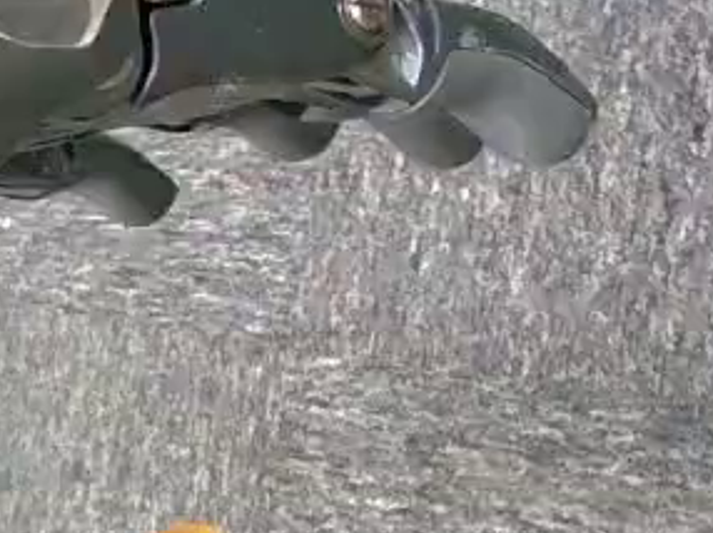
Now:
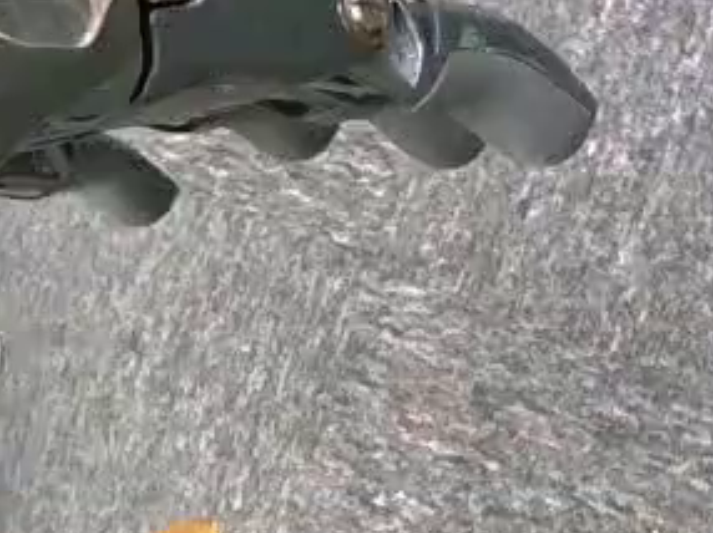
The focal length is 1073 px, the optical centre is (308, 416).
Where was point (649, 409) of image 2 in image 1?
[571, 421]
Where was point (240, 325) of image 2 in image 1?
[175, 431]
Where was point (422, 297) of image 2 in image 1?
[340, 366]
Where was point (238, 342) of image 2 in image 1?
[176, 448]
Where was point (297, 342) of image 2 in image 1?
[233, 435]
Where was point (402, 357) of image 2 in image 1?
[334, 426]
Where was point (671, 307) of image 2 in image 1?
[569, 322]
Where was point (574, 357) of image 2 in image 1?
[492, 388]
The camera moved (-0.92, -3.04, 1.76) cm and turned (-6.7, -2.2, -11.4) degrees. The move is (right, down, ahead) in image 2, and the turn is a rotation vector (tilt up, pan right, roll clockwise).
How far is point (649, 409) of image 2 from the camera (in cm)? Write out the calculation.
In image 1: (571, 421)
Lens distortion: small
With the camera's turn undone = (571, 421) rotated by (6.7, 2.2, 11.4) degrees = (622, 352)
Disparity in y = 352 - 409 = -57 px
Pixels from centre = 352 - 416 = -64 px
Depth = (focal length * move down - pixels from centre * move ahead) / disparity = (1073 * (-3.04) - (-64) * 1.76) / (-57) = (-3261.92 - (-112.64)) / (-57) = -3149.28 / (-57) = 55.3 cm
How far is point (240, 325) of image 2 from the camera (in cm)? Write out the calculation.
In image 1: (175, 431)
Lens distortion: small
With the camera's turn undone = (175, 431) rotated by (6.7, 2.2, 11.4) degrees = (228, 283)
Disparity in y = 283 - 325 = -42 px
Pixels from centre = 283 - 416 = -133 px
Depth = (focal length * move down - pixels from centre * move ahead) / disparity = (1073 * (-3.04) - (-133) * 1.76) / (-42) = (-3261.92 - (-234.08)) / (-42) = -3027.84 / (-42) = 72.1 cm
